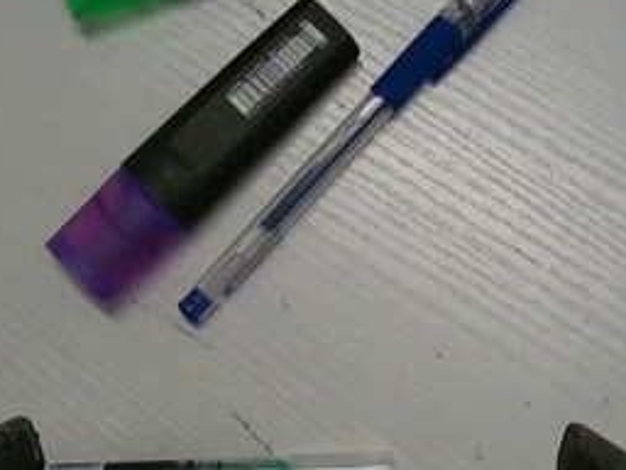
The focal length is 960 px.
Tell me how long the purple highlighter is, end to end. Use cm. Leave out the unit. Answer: 10.4
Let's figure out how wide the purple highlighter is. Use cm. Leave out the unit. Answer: 2.5
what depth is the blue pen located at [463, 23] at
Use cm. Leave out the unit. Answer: 27.4
